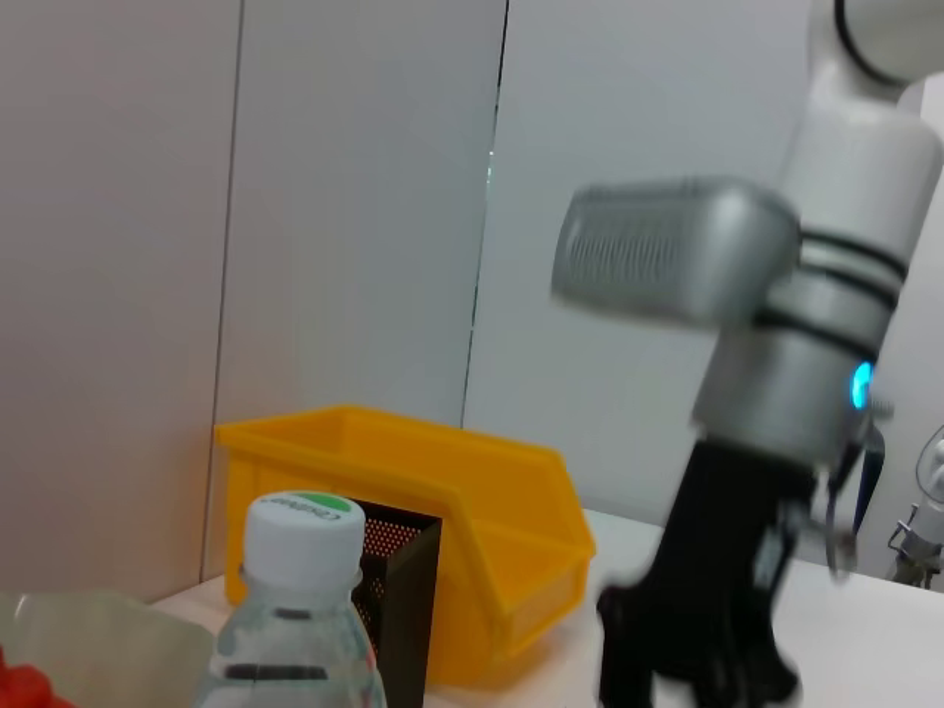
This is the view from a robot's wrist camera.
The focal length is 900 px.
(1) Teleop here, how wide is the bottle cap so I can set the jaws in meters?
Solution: A grasp on the bottle cap requires a jaw opening of about 0.031 m.
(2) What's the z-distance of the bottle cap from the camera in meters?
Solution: The bottle cap appears at a camera distance of 0.229 m.
